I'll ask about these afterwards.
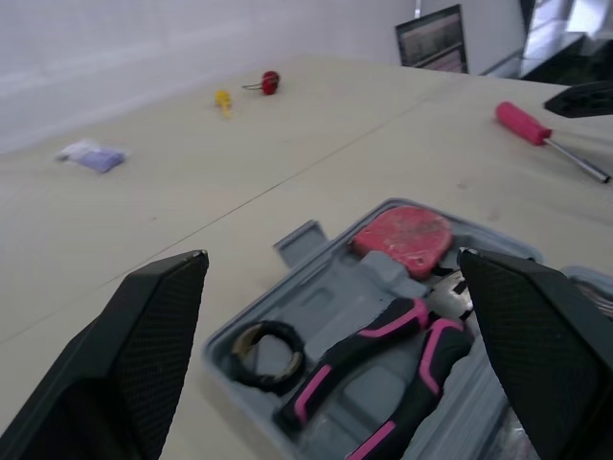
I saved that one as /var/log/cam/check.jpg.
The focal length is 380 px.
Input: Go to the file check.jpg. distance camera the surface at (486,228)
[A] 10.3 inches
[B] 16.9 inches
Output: A
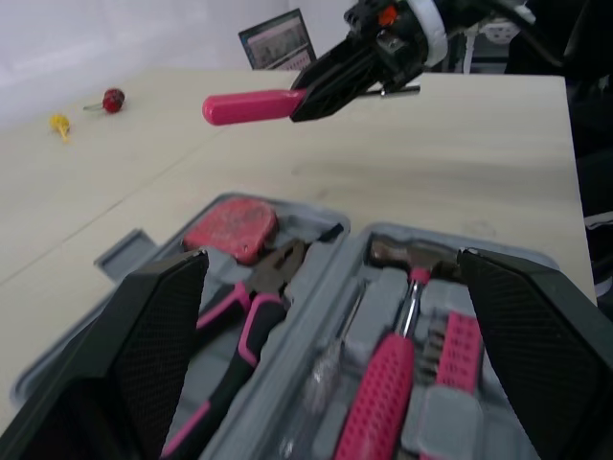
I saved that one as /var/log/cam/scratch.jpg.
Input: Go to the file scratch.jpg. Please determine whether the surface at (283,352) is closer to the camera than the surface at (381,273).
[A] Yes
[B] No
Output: A
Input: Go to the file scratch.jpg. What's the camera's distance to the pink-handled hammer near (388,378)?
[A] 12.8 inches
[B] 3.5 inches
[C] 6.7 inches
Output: C
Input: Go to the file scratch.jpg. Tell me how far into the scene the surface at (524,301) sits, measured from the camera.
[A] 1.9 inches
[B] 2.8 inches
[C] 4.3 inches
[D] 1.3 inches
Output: B
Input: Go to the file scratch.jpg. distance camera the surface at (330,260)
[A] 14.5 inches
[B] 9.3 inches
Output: B
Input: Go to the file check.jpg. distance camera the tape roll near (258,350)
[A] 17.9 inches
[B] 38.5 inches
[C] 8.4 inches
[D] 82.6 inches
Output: C
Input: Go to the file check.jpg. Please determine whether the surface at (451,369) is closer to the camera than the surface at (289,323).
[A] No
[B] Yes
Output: B
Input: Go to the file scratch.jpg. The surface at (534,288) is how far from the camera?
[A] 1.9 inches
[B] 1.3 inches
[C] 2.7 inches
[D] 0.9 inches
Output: C
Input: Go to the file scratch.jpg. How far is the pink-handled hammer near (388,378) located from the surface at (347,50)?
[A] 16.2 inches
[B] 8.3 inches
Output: B
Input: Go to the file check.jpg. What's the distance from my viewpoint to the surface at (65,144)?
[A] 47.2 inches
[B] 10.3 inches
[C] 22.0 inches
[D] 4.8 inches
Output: C
